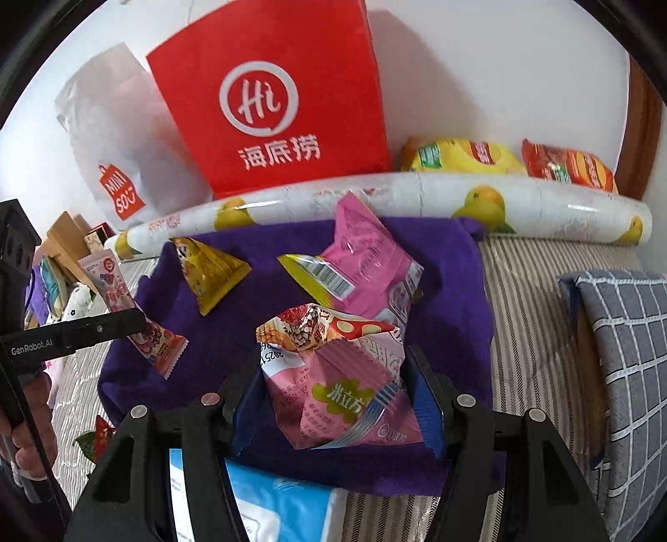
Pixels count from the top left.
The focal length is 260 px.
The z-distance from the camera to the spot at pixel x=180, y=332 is 22.6 cm.
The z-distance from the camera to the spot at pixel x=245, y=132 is 22.4 cm.
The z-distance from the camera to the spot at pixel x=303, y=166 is 25.3 cm.
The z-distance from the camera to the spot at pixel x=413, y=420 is 9.6 cm.
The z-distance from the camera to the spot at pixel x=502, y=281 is 20.2 cm.
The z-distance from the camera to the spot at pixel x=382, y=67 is 23.8 cm.
